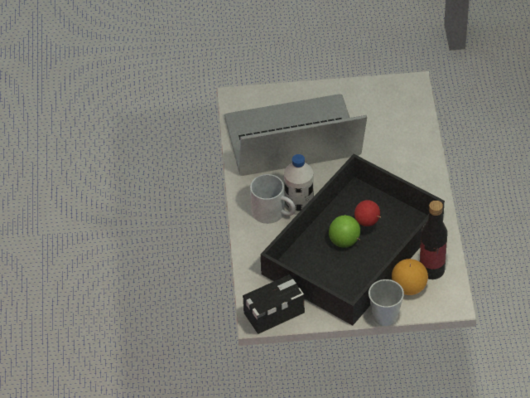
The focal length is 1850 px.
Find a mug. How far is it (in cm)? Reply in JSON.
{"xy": [269, 199], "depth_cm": 435.0}
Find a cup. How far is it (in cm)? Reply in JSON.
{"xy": [386, 301], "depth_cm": 423.0}
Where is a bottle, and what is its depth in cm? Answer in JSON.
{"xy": [298, 183], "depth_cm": 434.6}
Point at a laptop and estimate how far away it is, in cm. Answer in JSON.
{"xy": [296, 139], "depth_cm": 440.1}
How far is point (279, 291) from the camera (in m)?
4.195
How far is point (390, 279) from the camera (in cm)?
428.5
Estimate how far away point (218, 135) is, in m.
5.640
